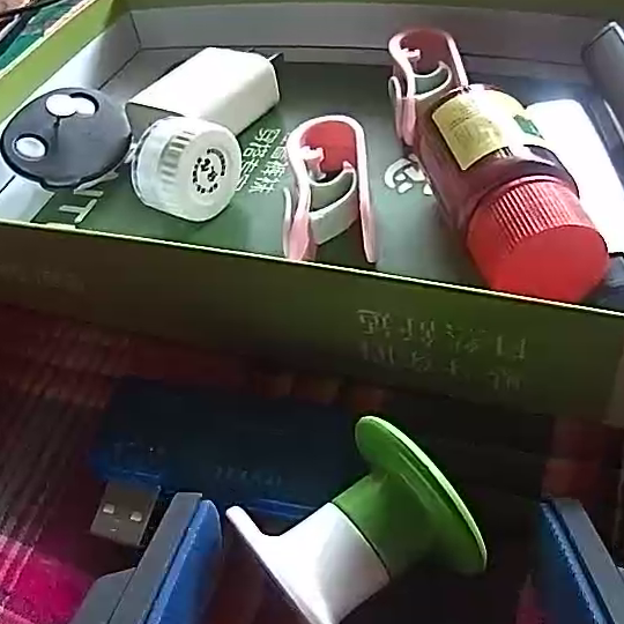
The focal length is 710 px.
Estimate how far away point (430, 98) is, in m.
0.202
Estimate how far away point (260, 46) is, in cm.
26.0
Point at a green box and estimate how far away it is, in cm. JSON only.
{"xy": [490, 354], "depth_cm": 13.2}
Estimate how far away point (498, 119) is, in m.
0.158
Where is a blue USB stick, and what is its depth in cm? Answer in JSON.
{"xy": [234, 457], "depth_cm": 13.1}
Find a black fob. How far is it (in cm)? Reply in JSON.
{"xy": [62, 133], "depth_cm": 20.7}
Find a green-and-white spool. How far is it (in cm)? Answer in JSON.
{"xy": [364, 537], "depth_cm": 10.8}
